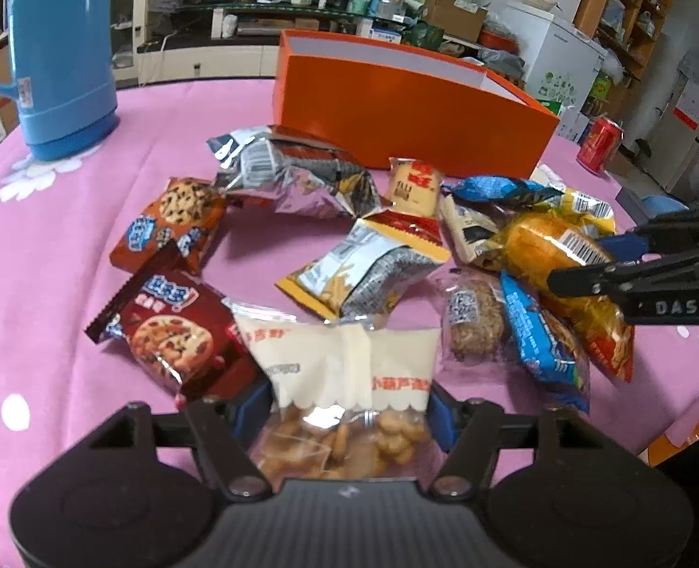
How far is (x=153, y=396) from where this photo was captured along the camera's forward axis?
0.145 metres

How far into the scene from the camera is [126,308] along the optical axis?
0.149 m

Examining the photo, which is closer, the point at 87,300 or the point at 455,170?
the point at 87,300

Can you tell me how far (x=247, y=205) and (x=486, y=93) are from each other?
233mm

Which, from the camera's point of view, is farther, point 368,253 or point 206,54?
point 206,54

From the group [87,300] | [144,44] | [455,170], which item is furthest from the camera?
[144,44]

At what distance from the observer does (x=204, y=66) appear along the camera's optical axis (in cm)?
121.3

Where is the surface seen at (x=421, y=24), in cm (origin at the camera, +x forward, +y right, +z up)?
(125.8, 32.6, 120.0)

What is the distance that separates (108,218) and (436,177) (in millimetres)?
272

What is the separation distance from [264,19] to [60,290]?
1.648m

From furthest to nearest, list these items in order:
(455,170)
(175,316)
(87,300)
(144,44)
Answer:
1. (144,44)
2. (455,170)
3. (87,300)
4. (175,316)

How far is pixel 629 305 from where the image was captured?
0.475ft

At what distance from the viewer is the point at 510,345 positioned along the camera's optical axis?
190 mm

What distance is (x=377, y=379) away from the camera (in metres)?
0.119

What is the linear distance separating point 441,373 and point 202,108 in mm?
399

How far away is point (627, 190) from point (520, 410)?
550 millimetres

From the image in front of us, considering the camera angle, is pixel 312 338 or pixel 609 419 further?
pixel 609 419

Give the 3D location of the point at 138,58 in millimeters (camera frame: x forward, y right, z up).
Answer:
(1078, -918, 998)

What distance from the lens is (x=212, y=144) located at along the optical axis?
0.727 ft

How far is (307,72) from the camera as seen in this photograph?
0.767 ft

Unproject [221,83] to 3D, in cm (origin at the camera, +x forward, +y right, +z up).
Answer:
(44.1, -19.3, 30.4)

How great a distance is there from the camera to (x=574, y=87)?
61.59 inches

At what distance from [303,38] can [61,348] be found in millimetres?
396
